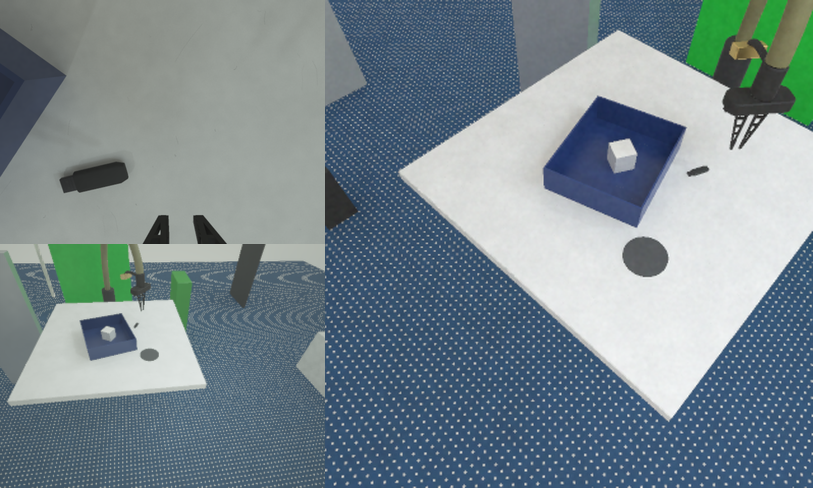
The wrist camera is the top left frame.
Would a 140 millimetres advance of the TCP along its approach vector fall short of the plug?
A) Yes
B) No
B
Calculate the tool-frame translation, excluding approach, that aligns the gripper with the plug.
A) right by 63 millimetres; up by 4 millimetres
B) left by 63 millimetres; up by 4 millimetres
B
